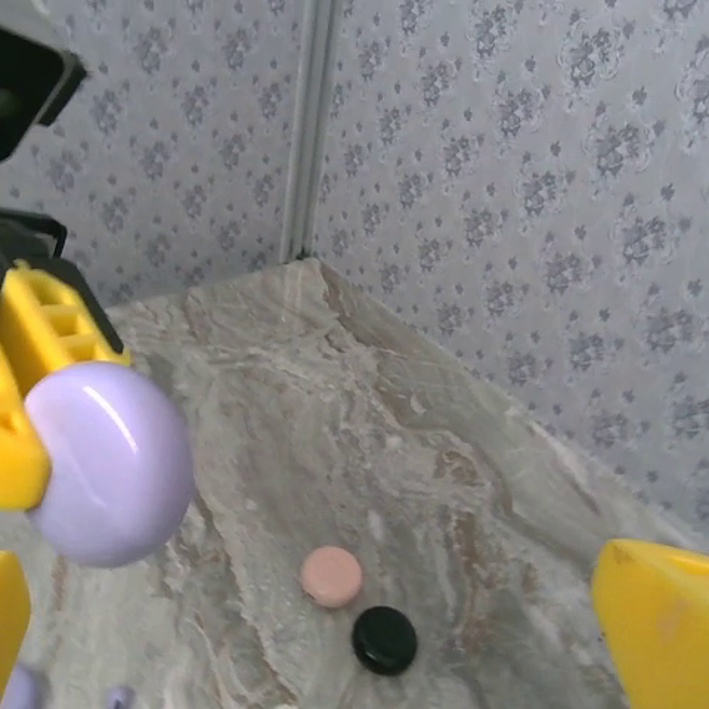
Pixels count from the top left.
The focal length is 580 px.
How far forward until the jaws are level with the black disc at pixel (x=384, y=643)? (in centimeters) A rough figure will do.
22 centimeters
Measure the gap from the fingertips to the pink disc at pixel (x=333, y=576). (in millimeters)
389 millimeters
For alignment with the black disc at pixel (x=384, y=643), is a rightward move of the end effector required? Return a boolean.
true
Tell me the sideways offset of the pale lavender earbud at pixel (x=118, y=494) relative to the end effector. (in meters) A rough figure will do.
left: 0.04 meters
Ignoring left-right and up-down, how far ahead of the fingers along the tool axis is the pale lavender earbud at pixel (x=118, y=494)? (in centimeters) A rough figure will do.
3 centimeters
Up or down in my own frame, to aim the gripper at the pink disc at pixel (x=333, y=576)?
down
